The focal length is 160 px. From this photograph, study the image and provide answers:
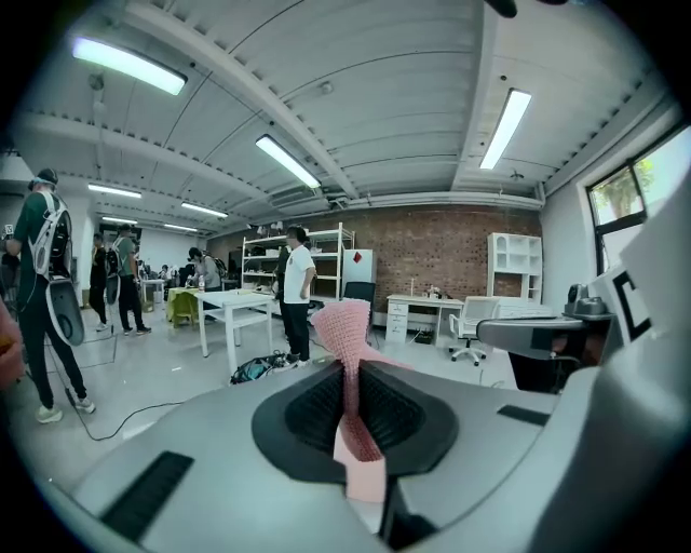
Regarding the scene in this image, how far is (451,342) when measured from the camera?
2188 millimetres

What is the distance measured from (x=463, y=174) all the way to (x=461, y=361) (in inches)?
105.19

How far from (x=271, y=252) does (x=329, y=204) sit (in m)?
1.65

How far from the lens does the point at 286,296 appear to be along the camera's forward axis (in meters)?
1.66

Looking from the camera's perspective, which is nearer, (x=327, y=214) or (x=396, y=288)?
(x=396, y=288)

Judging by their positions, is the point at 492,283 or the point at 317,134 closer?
the point at 317,134

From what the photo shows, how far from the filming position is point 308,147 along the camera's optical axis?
1732mm

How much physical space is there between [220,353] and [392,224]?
3516 mm

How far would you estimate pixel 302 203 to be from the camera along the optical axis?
3.25m

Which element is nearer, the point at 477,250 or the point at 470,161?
the point at 470,161

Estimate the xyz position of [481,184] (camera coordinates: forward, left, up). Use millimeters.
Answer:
(2174, -2388, 1710)

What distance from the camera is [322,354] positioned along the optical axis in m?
2.02

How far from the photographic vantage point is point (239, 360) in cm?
160.7

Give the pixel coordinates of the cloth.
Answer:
(343, 329)

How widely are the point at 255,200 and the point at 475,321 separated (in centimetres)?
454.9

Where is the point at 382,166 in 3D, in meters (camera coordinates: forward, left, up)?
(2.311, -0.583, 1.838)

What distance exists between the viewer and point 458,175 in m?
1.95

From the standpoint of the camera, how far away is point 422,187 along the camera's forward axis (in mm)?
2738
